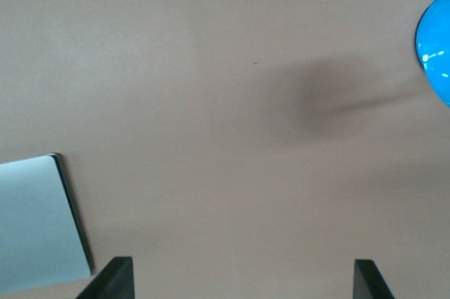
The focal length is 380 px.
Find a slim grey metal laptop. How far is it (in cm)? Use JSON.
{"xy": [21, 241], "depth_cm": 59.9}
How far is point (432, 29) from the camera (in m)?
0.341
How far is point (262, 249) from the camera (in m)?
0.614
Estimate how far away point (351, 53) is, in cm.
56.6
